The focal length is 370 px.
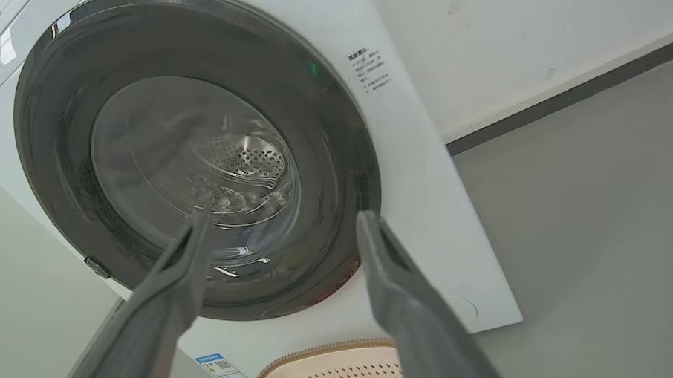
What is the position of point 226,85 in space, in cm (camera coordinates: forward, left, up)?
(39.7, 12.2, 11.5)

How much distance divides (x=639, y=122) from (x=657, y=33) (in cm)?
24.2

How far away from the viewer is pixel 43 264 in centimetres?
112.7

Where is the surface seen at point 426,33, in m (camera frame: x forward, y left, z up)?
(0.940, -0.212, 0.376)

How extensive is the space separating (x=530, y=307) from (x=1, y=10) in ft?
2.854

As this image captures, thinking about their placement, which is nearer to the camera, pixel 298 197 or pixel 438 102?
pixel 298 197

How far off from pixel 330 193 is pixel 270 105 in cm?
12.9

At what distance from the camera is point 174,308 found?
0.259 ft

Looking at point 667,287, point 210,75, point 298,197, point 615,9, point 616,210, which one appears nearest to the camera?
point 210,75

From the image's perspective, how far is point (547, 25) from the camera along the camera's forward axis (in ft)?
3.049

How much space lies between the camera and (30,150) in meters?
0.433

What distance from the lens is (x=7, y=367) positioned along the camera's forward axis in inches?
36.00

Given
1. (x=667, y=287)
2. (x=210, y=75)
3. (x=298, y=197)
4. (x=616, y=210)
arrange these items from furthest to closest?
(x=616, y=210), (x=667, y=287), (x=298, y=197), (x=210, y=75)

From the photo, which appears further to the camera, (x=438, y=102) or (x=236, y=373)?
(x=438, y=102)

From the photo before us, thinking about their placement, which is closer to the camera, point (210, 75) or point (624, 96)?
point (210, 75)

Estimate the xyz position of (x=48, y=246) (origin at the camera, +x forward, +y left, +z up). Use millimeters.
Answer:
(1160, 1031, -206)

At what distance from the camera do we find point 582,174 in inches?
32.87

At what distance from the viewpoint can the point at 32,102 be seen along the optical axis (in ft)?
1.292

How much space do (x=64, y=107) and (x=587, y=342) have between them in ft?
2.581

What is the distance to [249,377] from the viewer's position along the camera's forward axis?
2.458 ft

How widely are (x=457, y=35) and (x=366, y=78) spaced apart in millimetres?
644

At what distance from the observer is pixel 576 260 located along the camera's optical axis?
68.9cm

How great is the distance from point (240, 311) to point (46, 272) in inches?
39.95
